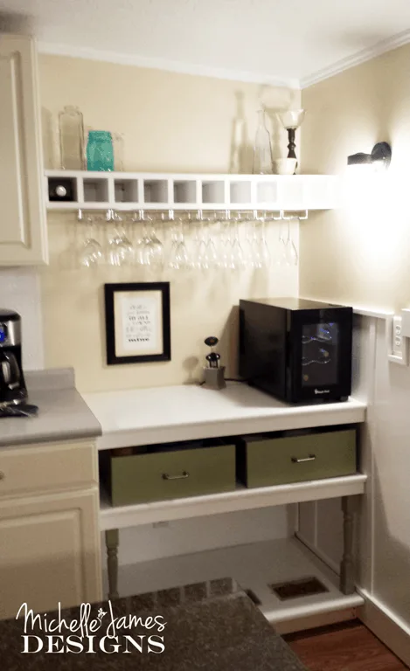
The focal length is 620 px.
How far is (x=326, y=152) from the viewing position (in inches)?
104

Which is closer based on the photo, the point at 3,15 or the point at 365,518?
the point at 3,15

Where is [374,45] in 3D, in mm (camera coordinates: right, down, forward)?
(620, -1060, 2279)

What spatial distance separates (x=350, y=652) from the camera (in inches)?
92.9

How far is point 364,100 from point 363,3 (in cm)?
47

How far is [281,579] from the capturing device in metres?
2.66

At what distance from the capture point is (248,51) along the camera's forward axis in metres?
2.42

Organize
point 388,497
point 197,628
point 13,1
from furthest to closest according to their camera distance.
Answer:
point 388,497 > point 13,1 > point 197,628

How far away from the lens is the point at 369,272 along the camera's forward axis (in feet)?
7.89

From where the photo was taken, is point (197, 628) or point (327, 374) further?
point (327, 374)

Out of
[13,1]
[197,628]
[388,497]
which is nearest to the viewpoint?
[197,628]

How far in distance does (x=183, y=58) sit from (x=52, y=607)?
2.13 metres

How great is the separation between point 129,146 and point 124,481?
1.37 metres

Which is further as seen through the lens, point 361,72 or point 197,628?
point 361,72

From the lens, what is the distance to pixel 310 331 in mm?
2393

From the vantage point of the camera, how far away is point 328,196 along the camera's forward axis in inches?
103

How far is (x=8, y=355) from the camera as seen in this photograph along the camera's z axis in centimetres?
224

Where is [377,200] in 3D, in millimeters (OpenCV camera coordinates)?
(646, -507, 2338)

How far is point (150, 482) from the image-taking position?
86.0 inches

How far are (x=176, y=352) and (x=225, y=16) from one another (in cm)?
136

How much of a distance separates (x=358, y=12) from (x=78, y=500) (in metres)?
1.81

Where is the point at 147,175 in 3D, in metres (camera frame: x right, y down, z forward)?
(-0.22, -0.62, 2.41)

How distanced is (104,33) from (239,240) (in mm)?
1010
